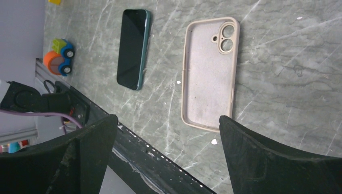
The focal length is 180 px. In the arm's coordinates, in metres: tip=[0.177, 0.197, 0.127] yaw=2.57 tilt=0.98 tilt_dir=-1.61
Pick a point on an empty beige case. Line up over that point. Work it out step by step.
Empty beige case: pixel (209, 72)
Where the gripper would land: (221, 104)
Gap right in the image ≈ -0.019 m
Gap up in the image ≈ 0.044 m
Image right, in the arm's axes = (cos(yaw), sin(yaw)) = (cos(2.57), sin(2.57)) = (-0.841, 0.541)
Image up, in the arm's axes = (-sin(yaw), cos(yaw)) = (-0.541, -0.841)
Move = gap right × image right + gap up × image up = -0.019 × (-0.841, 0.541) + 0.044 × (-0.541, -0.841) = (-0.008, -0.047) m
Target = tip + move = (0.177, 0.197) + (-0.008, -0.047) = (0.169, 0.150) m
Length of the move = √((-0.008)² + (-0.047)²) = 0.048 m
Already lined up (within 0.02 m)? 0.048 ≥ 0.02, so no
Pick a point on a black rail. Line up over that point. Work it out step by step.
Black rail: pixel (153, 153)
Where the gripper would land: (221, 104)
Gap right in the image ≈ -0.132 m
Gap up in the image ≈ -0.103 m
Image right, in the arm's axes = (cos(yaw), sin(yaw)) = (cos(2.57), sin(2.57)) = (-0.841, 0.541)
Image up, in the arm's axes = (-sin(yaw), cos(yaw)) = (-0.541, -0.841)
Move = gap right × image right + gap up × image up = -0.132 × (-0.841, 0.541) + (-0.103) × (-0.541, -0.841) = (0.167, 0.015) m
Target = tip + move = (0.177, 0.197) + (0.167, 0.015) = (0.344, 0.212) m
Length of the move = √(0.167² + 0.015²) = 0.168 m
Already lined up (within 0.02 m)? 0.168 ≥ 0.02, so no
